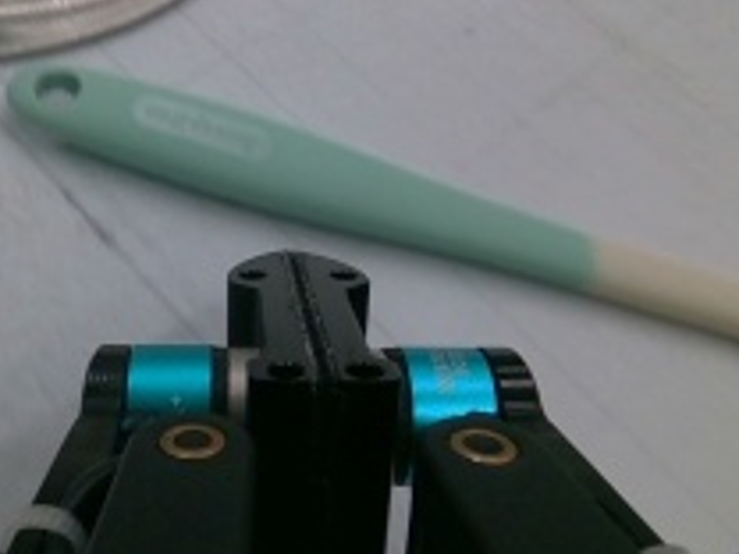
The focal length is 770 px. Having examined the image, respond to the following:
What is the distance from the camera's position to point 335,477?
0.245 feet

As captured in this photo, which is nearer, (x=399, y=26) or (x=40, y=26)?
(x=40, y=26)

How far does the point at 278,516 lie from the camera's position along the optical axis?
7.6 centimetres

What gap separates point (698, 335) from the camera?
154 millimetres

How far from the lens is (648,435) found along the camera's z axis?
5.48 inches

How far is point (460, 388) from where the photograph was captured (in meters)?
0.08

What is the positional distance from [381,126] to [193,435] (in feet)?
0.33

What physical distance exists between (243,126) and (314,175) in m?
0.02

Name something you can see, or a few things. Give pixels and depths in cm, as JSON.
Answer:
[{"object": "spatula", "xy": [456, 221], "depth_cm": 14.2}]

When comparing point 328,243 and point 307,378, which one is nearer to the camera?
point 307,378

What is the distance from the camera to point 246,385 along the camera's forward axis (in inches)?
2.99

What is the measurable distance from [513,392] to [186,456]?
0.110 feet

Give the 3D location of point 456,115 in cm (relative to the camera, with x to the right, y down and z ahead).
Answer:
(1.7, -3.3, 16.2)

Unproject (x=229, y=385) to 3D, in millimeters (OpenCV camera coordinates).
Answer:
(-14, 11, 77)

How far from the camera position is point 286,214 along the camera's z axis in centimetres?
13.7

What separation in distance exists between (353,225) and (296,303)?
5.2 cm

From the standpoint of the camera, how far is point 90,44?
0.469 ft

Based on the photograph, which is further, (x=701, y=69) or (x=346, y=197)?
(x=701, y=69)
